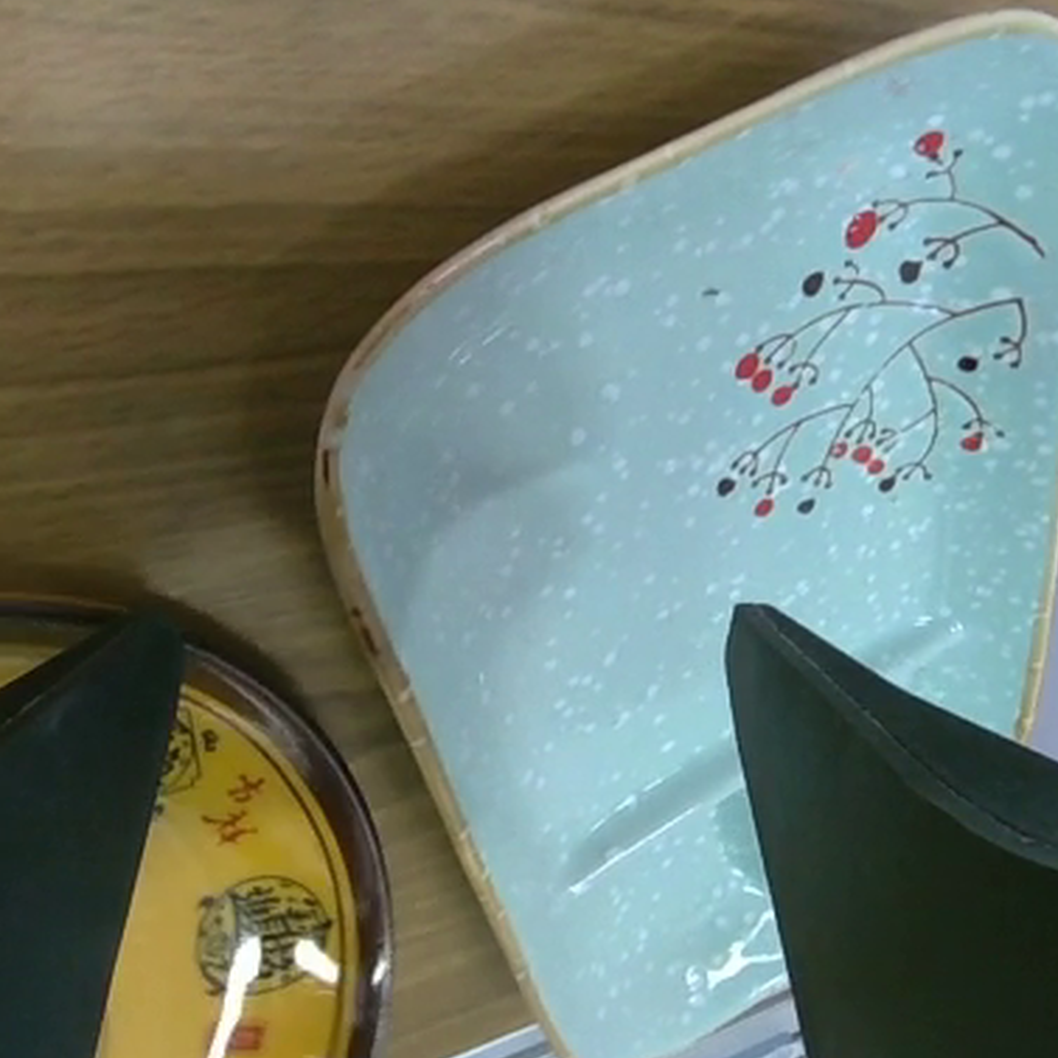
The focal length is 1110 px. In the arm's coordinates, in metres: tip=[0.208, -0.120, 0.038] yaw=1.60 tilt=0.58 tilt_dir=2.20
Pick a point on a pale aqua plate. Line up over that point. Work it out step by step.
Pale aqua plate: pixel (767, 369)
Where the gripper would land: (422, 605)
Error right in the image ≈ 0.069 m
Error up in the image ≈ 0.015 m
Image right, in the arm's axes = (cos(yaw), sin(yaw)) = (cos(1.60), sin(1.60)) = (-0.029, 1.000)
Image up, in the arm's axes = (-sin(yaw), cos(yaw)) = (-1.000, -0.029)
Move = error right × image right + error up × image up = 0.069 × (-0.029, 1.000) + 0.015 × (-1.000, -0.029) = (-0.017, 0.069) m
Goal = tip + move = (0.208, -0.120) + (-0.017, 0.069) = (0.191, -0.051) m
Distance to move = √((-0.017)² + 0.069²) = 0.071 m
Already lined up (within 0.02 m)? 0.071 ≥ 0.02, so no
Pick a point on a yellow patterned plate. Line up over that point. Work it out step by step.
Yellow patterned plate: pixel (253, 947)
Where the gripper would land: (422, 605)
Error right in the image ≈ -0.030 m
Error up in the image ≈ -0.067 m
Image right, in the arm's axes = (cos(yaw), sin(yaw)) = (cos(1.60), sin(1.60)) = (-0.029, 1.000)
Image up, in the arm's axes = (-sin(yaw), cos(yaw)) = (-1.000, -0.029)
Move = error right × image right + error up × image up = -0.030 × (-0.029, 1.000) + (-0.067) × (-1.000, -0.029) = (0.068, -0.028) m
Goal = tip + move = (0.208, -0.120) + (0.068, -0.028) = (0.276, -0.148) m
Distance to move = √(0.068² + (-0.028)²) = 0.074 m
Already lined up (within 0.02 m)? 0.074 ≥ 0.02, so no
